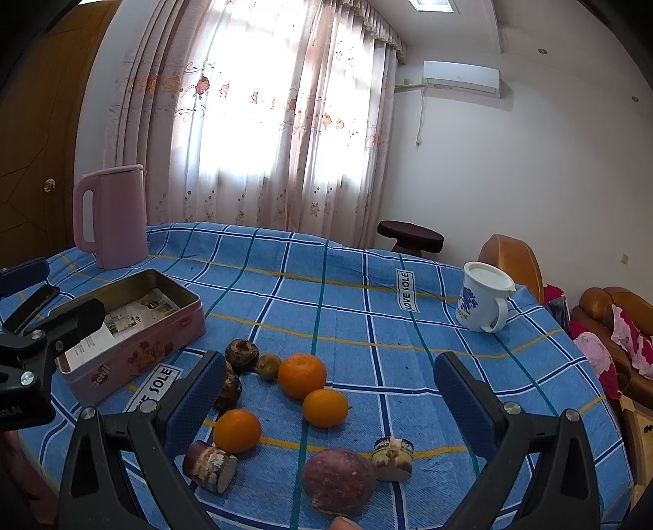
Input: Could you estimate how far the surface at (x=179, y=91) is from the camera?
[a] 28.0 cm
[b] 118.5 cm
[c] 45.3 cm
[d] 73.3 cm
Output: d
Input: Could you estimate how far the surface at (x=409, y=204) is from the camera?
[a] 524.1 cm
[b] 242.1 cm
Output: b
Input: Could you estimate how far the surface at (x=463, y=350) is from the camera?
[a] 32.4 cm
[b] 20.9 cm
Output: a
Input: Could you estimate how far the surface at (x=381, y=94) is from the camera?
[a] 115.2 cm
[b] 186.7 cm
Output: b
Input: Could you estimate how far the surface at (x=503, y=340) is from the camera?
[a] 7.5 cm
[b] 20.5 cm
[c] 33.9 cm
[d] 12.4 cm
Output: c
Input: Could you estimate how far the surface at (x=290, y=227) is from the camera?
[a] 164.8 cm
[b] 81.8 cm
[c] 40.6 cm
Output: a
